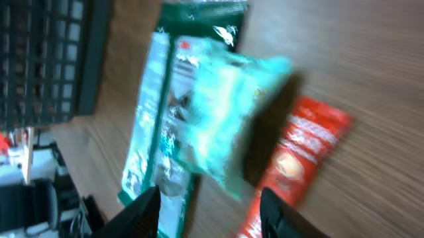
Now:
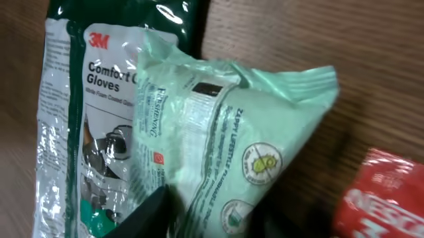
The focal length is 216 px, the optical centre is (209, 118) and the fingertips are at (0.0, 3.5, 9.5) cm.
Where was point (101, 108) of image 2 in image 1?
[181, 80]
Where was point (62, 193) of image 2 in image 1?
[150, 133]
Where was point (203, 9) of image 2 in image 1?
[238, 30]
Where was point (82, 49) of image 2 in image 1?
[173, 50]
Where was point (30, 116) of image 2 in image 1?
[132, 92]
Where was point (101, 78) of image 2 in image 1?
[182, 65]
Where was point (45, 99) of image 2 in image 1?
[147, 78]
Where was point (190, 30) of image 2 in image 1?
[230, 41]
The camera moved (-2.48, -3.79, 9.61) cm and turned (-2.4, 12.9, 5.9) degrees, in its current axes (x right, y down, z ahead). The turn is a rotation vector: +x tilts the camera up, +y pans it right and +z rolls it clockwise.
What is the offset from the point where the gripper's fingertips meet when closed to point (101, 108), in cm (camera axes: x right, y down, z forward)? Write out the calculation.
Match in image 1: (181, 80)
Lens distortion: small
With the camera's turn undone = (181, 80) rotated by (2.4, -12.9, -5.9) degrees = (124, 74)
Shift in y = 74 − 108 = -34 px
Pixels from centre = 74 − 118 = -44 px
Depth = (focal length × move down − pixels from centre × move ahead) / shift = (216 × (-3.79) − (-44) × 9.61) / (-34) = (-818.64 − (-422.84)) / (-34) = -395.8 / (-34) = 11.6 cm
Right of the camera = (x − centre x) × depth / focal length = (101 − 209) × 11.6 / 216 = -5.8 cm
Down from the camera = (y − centre y) × depth / focal length = (108 − 118) × 11.6 / 216 = -0.5 cm
From the fingertips = (right, down, depth) − fingertips = (-5.8, -0.5, 11.6) − (0.0, 3.5, 9.5) = (-5.8, -4.0, 2.1) cm
Between the fingers? no
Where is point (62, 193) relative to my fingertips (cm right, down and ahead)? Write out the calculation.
Match in image 1: (150, 133)
Lens distortion: small
With the camera's turn undone = (150, 133) rotated by (2.4, -12.9, -5.9) degrees = (95, 134)
Shift in y = 134 − 193 = -59 px
Pixels from centre = 134 − 118 = 16 px
Depth = (focal length × move down − pixels from centre × move ahead) / shift = (216 × (-3.79) − 16 × 9.61) / (-59) = (-818.64 − 153.76) / (-59) = -972.4 / (-59) = 16.5 cm
Right of the camera ≈ -11.4 cm
Down from the camera ≈ 5.8 cm
From the fingertips = (right, down, depth) − fingertips = (-11.4, 5.8, 16.5) − (0.0, 3.5, 9.5) = (-11.4, 2.3, 7.0) cm
Between the fingers? no
